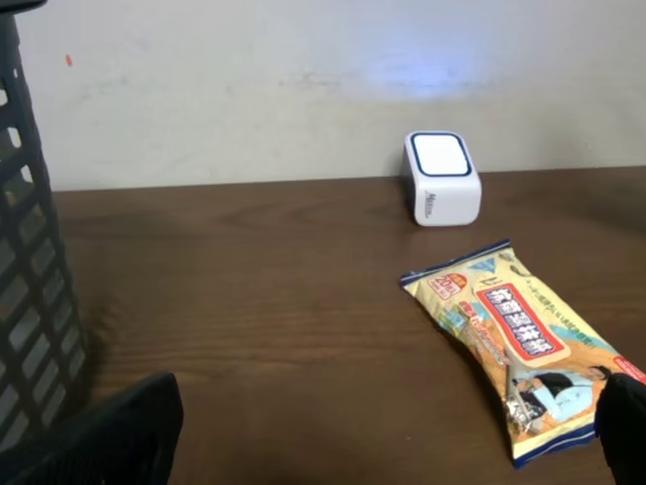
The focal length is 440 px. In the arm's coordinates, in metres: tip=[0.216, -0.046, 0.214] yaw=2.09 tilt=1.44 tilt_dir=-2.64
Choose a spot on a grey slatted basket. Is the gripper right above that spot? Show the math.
Grey slatted basket: at (19, 338)
Where the gripper would land: below the image
Offset right in the image ≈ -0.196 m
Offset up in the image ≈ 0.111 m
Image right, in the arm's axes = (cos(yaw), sin(yaw)) = (cos(2.09), sin(2.09)) = (-0.496, 0.868)
Image up, in the arm's axes = (-sin(yaw), cos(yaw)) = (-0.868, -0.496)
Move = offset right · image right + offset up · image up = -0.196 · (-0.496, 0.868) + 0.111 · (-0.868, -0.496) = (0.001, -0.225) m
Goal = tip + move = (0.216, -0.046) + (0.001, -0.225) = (0.217, -0.271) m
Distance to move = √(0.001² + (-0.225)²) = 0.225 m
Lined up (within 0.02 m)? 0.225 ≥ 0.02, so no
